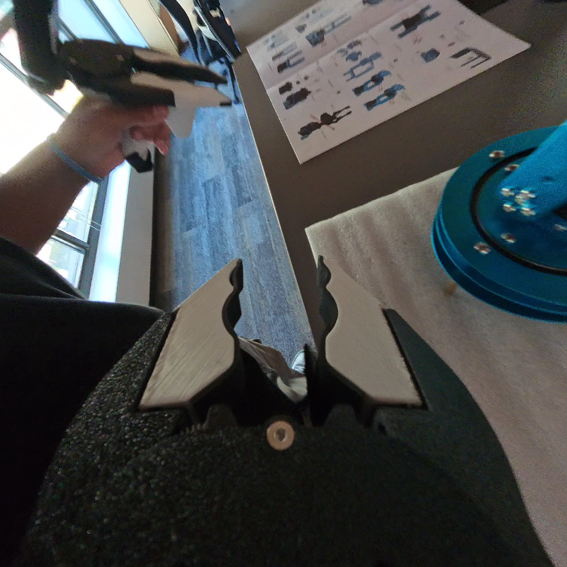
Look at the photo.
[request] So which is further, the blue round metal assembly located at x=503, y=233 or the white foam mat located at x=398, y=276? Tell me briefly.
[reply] Probably the white foam mat.
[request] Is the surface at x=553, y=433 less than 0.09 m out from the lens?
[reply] No.
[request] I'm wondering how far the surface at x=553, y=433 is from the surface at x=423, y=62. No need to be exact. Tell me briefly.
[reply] About 0.43 m.
